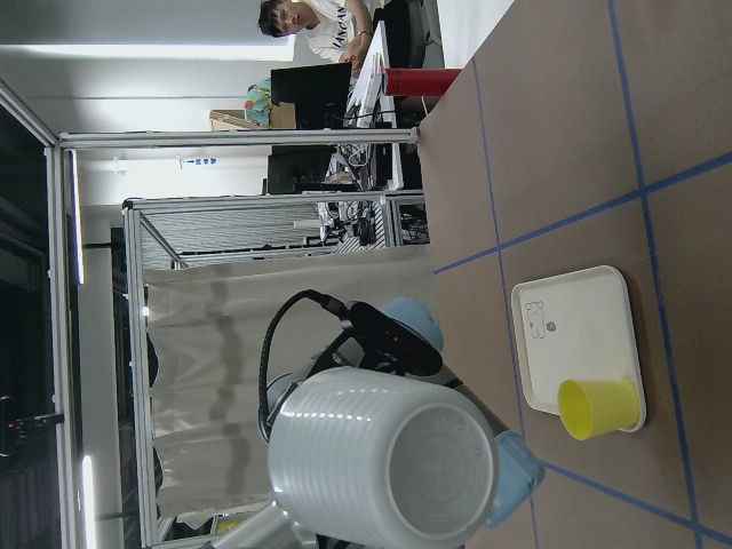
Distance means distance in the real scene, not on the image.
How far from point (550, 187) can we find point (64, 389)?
1.120m

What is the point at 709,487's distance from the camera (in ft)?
1.911

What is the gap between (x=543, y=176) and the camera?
0.862m

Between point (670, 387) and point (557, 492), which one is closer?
point (670, 387)

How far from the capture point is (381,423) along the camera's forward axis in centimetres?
24.4

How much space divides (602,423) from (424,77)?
941 mm

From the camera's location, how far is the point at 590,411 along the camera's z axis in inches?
25.44

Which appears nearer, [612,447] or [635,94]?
[635,94]

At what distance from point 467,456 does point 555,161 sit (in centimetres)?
68.0

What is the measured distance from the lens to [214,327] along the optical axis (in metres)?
1.869

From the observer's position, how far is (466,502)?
24.8cm

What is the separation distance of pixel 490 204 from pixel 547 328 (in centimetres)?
29.6

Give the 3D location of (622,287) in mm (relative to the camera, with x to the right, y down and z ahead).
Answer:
(332, 19, 688)

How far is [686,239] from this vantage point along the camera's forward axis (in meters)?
0.589

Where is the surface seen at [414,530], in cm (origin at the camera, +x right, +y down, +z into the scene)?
(2.1, 11.5, 23.6)

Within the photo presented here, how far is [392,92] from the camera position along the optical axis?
1309 mm

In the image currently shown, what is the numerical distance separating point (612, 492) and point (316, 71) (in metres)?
1.802

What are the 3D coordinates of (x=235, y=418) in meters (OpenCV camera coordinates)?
(-0.461, 0.506, 1.844)

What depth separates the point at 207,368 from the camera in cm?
185.4

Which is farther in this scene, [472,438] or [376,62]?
[376,62]

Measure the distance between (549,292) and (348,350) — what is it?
0.537 m

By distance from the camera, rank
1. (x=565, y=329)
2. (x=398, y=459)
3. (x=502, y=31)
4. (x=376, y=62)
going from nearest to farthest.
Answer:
1. (x=398, y=459)
2. (x=565, y=329)
3. (x=502, y=31)
4. (x=376, y=62)

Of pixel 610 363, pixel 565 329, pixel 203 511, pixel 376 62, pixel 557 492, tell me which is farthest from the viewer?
pixel 376 62
